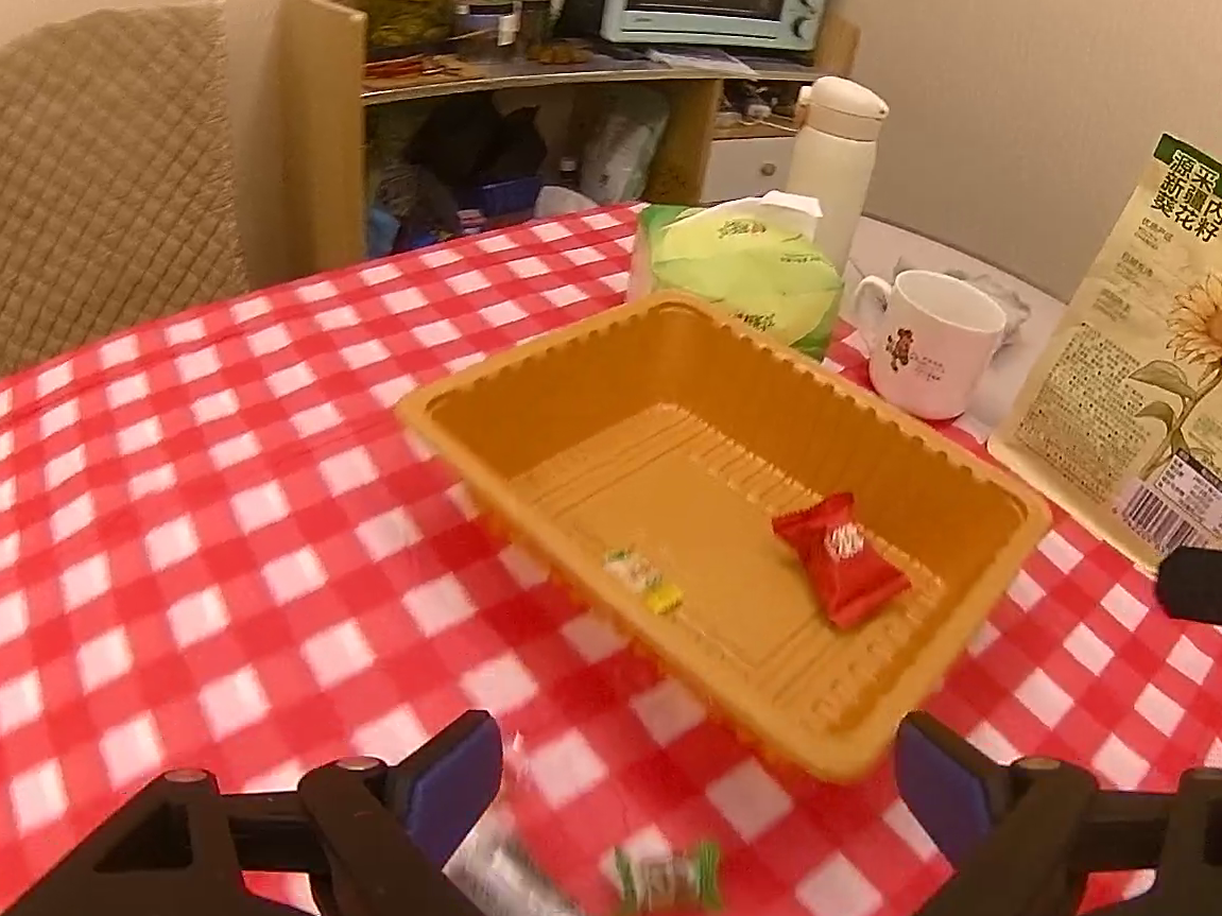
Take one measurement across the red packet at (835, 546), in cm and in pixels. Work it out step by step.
Real size: about 6.4 cm
Opposite edges: (811, 507), (876, 610)
Apparent size = sqrt((876 - 811)^2 + (610 - 507)^2) = 122 px
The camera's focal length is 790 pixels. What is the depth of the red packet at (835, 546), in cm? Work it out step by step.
Depth = focal length * real size / apparent size = 790 * 6.4 / 122 = 41.4 cm
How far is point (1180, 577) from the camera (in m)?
0.182
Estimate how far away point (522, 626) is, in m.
0.366
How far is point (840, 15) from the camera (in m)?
1.226
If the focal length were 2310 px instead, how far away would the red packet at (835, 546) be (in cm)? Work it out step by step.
Depth = focal length * real size / apparent size = 2310 * 6.4 / 122 = 121.2 cm
